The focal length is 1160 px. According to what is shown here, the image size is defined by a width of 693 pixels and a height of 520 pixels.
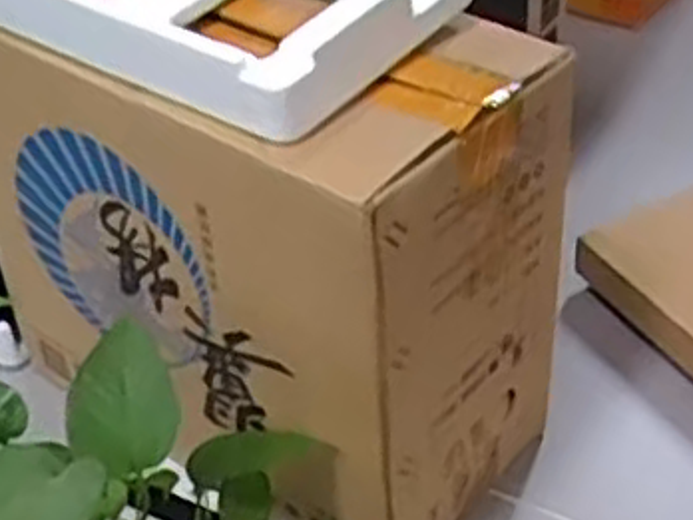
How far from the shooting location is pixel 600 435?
919 mm

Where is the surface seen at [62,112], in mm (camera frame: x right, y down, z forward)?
(-175, -92, 744)

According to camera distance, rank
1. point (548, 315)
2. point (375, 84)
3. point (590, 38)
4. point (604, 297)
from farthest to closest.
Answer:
point (590, 38), point (604, 297), point (548, 315), point (375, 84)

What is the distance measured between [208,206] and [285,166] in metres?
0.085

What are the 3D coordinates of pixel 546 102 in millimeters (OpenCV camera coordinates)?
(124, -97, 711)

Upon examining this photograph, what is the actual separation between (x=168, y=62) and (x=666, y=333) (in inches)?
20.18

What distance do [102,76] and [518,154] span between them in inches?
9.77

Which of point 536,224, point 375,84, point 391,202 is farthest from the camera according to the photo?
point 536,224

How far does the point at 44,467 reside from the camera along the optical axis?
550 mm

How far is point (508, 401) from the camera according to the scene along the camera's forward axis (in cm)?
83.2

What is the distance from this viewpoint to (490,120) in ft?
2.135

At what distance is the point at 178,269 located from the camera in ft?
2.471

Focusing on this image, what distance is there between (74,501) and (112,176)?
0.288 m

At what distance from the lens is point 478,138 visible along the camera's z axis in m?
0.647

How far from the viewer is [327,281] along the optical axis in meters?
0.657

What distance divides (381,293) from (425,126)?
0.314 ft

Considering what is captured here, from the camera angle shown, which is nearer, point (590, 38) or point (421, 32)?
point (421, 32)

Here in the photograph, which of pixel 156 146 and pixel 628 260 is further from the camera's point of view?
pixel 628 260

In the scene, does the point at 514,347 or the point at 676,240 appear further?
the point at 676,240

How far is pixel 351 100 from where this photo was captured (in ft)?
2.174

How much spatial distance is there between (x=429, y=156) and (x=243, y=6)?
21.4cm

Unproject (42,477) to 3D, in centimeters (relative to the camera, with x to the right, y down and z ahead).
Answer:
(-13.7, 9.9, 54.0)

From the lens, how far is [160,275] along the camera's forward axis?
0.773 metres
